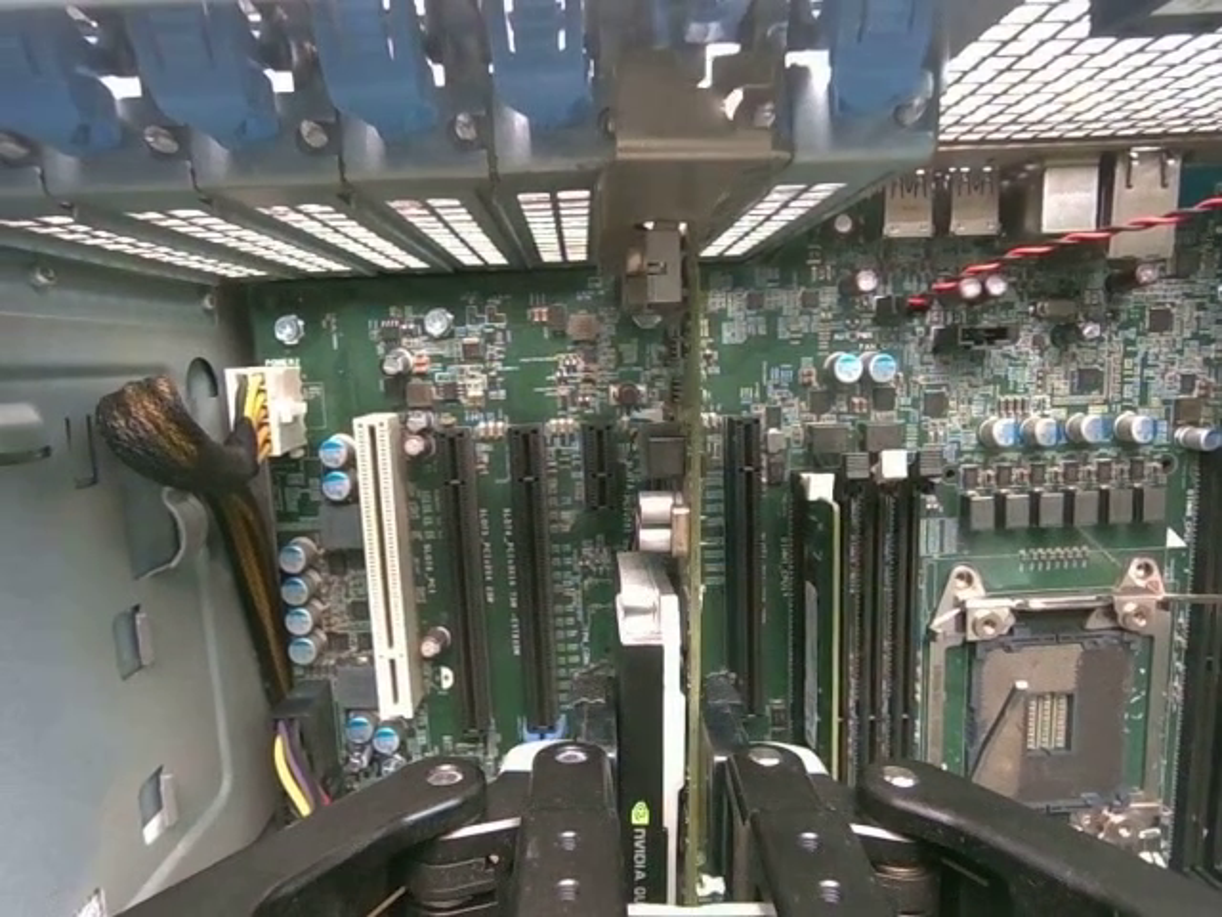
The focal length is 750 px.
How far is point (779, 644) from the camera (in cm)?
22.7
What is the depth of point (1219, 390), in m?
0.222
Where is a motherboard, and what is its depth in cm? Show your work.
Location: (948, 467)
Edge pixels: (280, 535), (1193, 540)
Apparent size = √((1193 - 280)² + (540 - 535)²) = 913 px
True size ≈ 27.6 cm
Depth = focal length × true size / apparent size = 750 × 27.6 / 913 = 22.7 cm
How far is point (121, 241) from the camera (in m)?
0.136
